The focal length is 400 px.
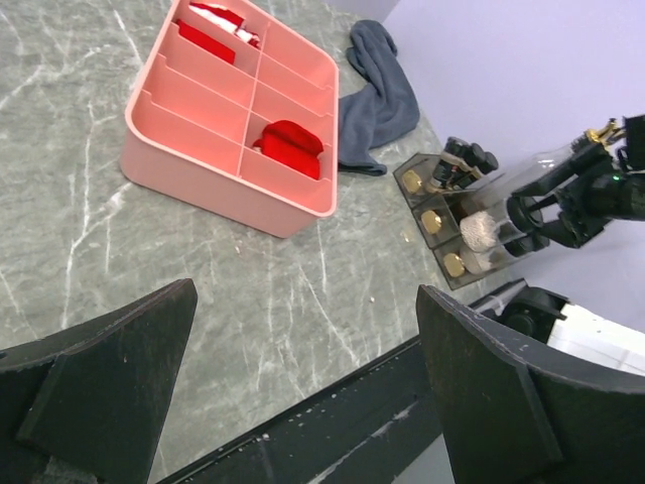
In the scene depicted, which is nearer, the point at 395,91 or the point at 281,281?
the point at 281,281

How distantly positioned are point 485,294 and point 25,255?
692 millimetres

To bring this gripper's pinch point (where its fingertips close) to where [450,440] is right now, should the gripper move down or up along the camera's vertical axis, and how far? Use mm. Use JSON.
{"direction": "down", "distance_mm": 36}

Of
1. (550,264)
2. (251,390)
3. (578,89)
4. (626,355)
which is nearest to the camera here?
(251,390)

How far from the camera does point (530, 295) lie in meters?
0.554

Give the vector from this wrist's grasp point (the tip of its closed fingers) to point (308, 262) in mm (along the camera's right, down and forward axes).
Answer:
(-10, 6, 365)

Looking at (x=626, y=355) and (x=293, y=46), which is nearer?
(x=626, y=355)

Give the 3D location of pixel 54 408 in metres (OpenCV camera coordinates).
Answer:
(-0.049, 0.030, 0.072)

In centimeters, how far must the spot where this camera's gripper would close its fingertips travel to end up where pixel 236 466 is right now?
28.9

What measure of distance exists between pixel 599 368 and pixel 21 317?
381 millimetres

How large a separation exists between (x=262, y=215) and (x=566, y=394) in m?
0.410

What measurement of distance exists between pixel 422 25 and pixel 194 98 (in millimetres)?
687

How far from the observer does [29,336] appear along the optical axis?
0.312 metres

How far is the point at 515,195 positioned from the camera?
1.894 feet

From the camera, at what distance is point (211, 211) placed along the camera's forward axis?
454 millimetres

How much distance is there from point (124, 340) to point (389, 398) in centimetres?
45.2

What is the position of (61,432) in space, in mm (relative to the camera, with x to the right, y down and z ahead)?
(-49, 36, 74)

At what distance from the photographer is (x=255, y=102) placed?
0.530 m

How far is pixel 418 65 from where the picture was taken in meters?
0.935

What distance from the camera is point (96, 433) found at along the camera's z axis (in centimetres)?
8.6

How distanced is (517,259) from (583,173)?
216 millimetres

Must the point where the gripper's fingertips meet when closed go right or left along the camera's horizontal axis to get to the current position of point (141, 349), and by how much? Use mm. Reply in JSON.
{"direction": "left", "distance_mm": 43}

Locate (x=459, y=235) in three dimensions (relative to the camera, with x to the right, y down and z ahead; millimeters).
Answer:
(227, -15, 649)

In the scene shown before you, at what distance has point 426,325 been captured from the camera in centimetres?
13.3

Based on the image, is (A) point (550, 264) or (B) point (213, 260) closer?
(B) point (213, 260)

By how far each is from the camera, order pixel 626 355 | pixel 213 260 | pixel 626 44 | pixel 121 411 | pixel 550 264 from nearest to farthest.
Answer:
1. pixel 121 411
2. pixel 213 260
3. pixel 626 355
4. pixel 626 44
5. pixel 550 264

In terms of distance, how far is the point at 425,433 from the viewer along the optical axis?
50.4cm
